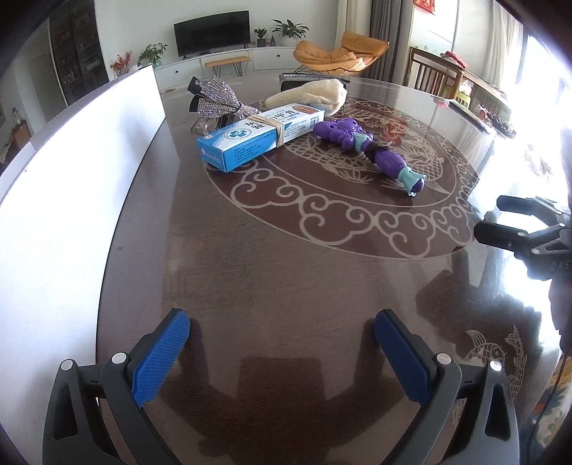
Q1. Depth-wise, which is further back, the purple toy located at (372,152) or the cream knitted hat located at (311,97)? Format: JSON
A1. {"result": "cream knitted hat"}

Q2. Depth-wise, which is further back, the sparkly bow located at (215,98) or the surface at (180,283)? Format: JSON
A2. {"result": "sparkly bow located at (215,98)"}

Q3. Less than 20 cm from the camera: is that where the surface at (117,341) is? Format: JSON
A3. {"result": true}

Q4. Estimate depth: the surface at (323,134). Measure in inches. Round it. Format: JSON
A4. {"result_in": 7}

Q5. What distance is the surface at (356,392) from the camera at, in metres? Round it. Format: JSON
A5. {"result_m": 0.09}

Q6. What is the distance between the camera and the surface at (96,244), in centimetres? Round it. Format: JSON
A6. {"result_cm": 12}

